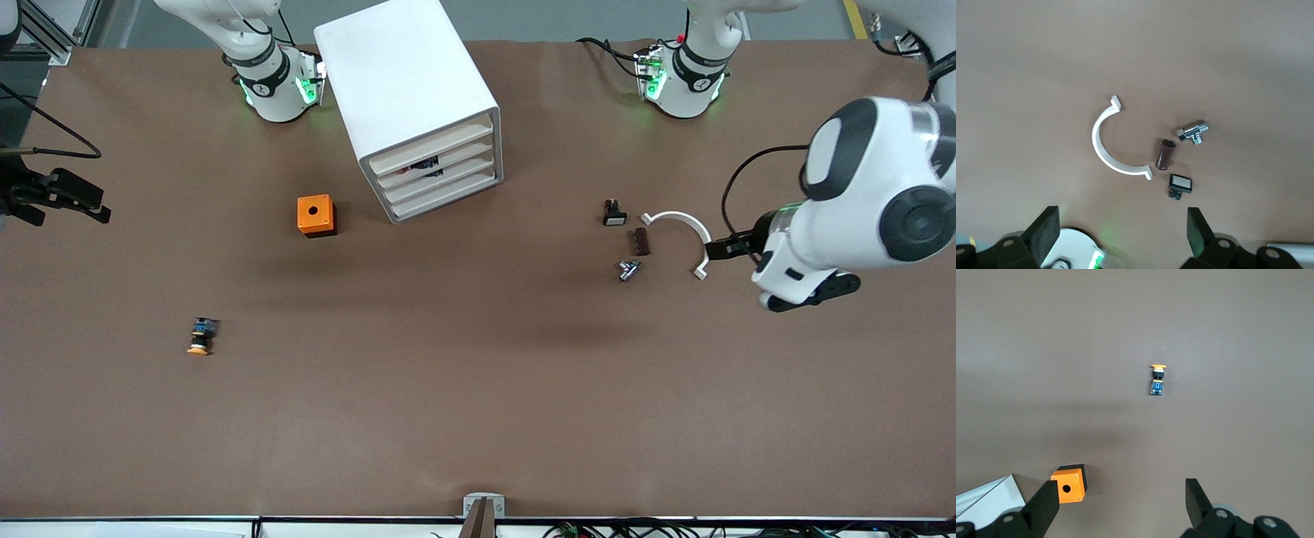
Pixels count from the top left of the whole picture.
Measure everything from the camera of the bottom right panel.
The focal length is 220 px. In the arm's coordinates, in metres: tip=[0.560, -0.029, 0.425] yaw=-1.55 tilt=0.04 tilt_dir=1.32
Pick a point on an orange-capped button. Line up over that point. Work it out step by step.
Orange-capped button: at (1157, 379)
Where the gripper would land: (1136, 410)
Error right in the picture ≈ 0.054 m
Error up in the picture ≈ 0.080 m
Picture right, in the arm's axes = (cos(yaw), sin(yaw)) = (cos(-1.55), sin(-1.55)) = (0.021, -1.000)
Picture up, in the arm's axes = (-sin(yaw), cos(yaw)) = (1.000, 0.021)
Move = error right * picture right + error up * picture up = 0.054 * (0.021, -1.000) + 0.080 * (1.000, 0.021) = (0.081, -0.052) m
New position = tip + move = (0.560, -0.029) + (0.081, -0.052) = (0.641, -0.081) m
Length of the move = sqrt(0.081^2 + (-0.052)^2) = 0.096 m
Lined up before the move (within 0.02 m)? 0.096 >= 0.02, so no
